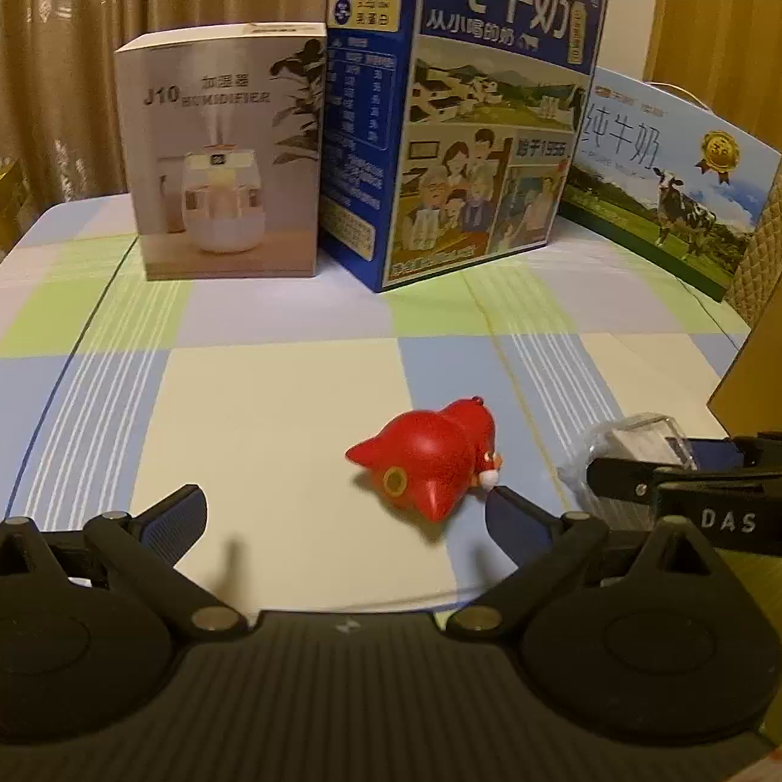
Which direction, left or right, would you tug the cardboard box seen at (220, 107) to get it farther from the middle of the image?
left
If you stood in front of the camera looking at it, would the cardboard box seen at (220, 107) be on your left?
no
